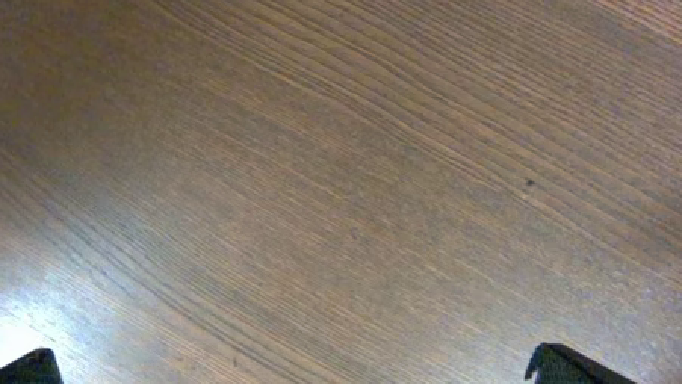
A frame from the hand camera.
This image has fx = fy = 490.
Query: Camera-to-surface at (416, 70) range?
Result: 27.0cm
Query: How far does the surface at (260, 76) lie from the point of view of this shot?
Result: 28.0cm
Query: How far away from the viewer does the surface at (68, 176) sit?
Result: 30.2cm
